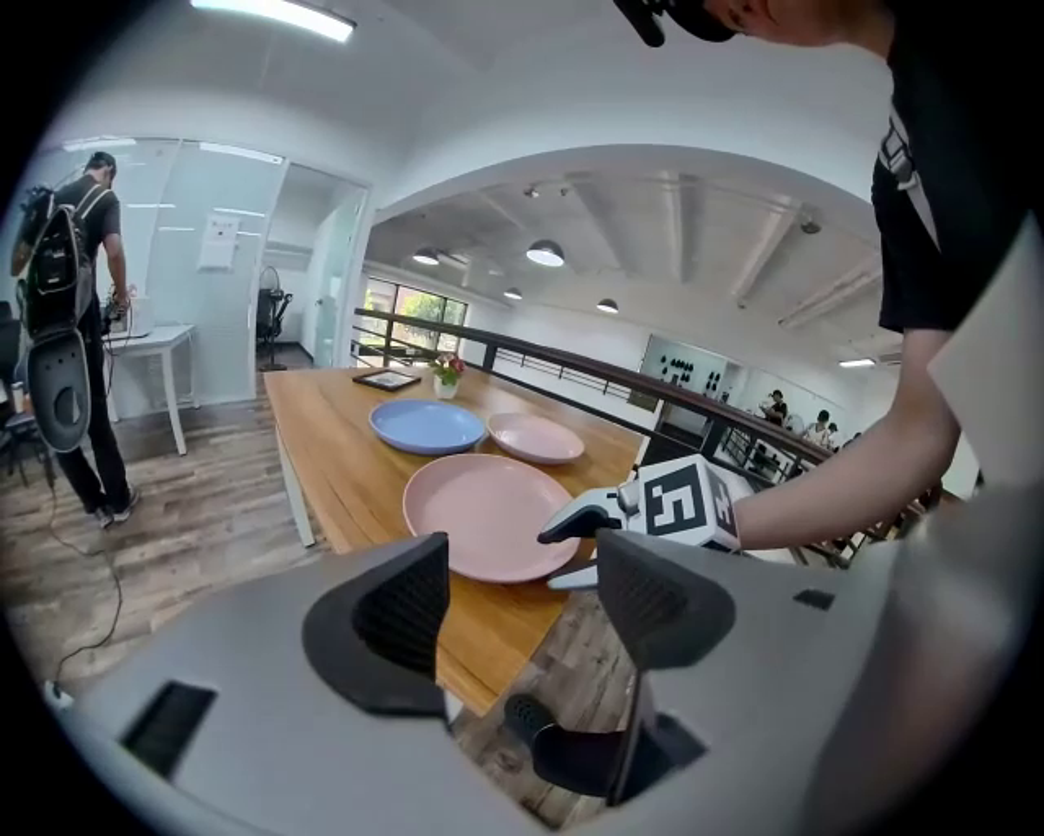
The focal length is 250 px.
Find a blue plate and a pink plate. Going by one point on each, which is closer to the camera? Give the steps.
Blue plate: pixel (429, 428), depth ~ 52.7 cm
Pink plate: pixel (491, 503), depth ~ 35.6 cm
Compare the depths: 35.6 < 52.7
Closer: pink plate
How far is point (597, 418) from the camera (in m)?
1.00
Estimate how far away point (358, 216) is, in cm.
184.4
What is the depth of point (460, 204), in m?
3.58
